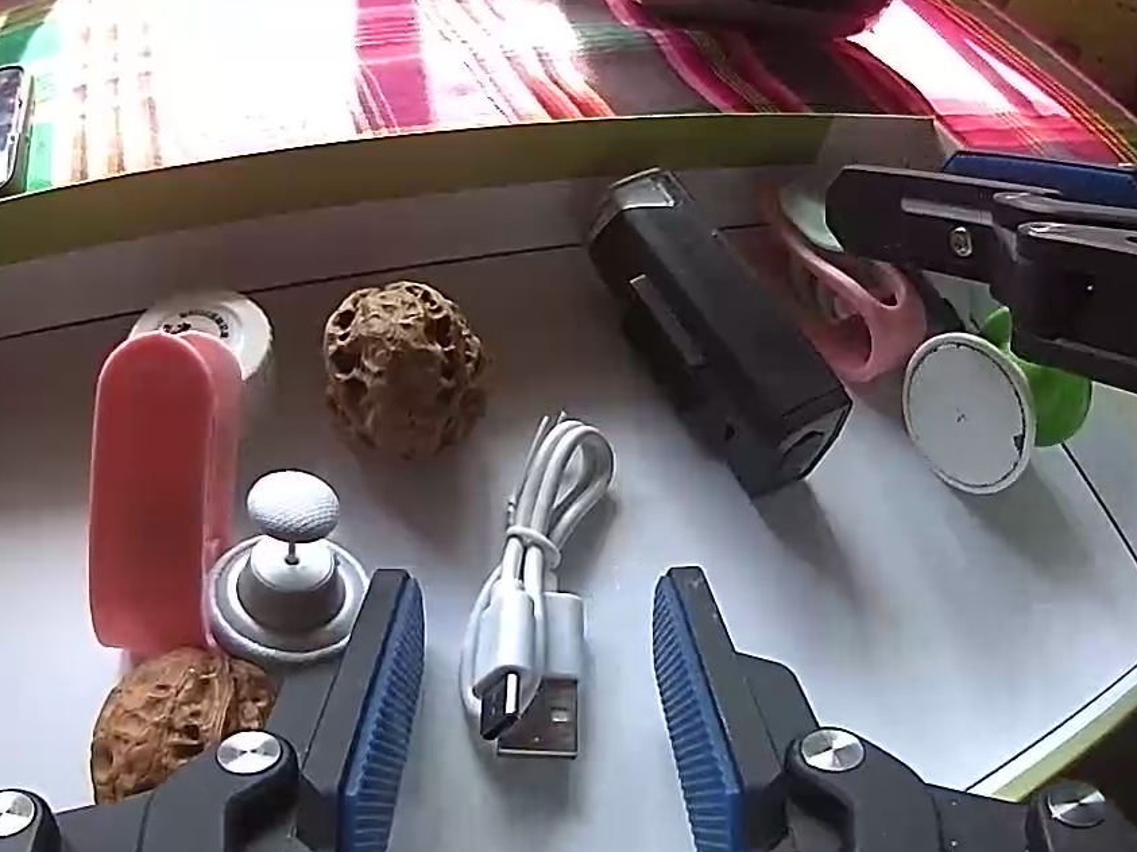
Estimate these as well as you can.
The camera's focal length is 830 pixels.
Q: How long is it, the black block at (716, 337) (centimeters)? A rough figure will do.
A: 7 cm
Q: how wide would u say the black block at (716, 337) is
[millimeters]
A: 28 mm
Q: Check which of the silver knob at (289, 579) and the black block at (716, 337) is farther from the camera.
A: the black block
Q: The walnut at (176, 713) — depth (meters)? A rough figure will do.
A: 0.09 m
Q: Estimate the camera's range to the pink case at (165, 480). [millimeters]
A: 106 mm
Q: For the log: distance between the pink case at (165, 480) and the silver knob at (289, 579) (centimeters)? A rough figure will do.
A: 2 cm
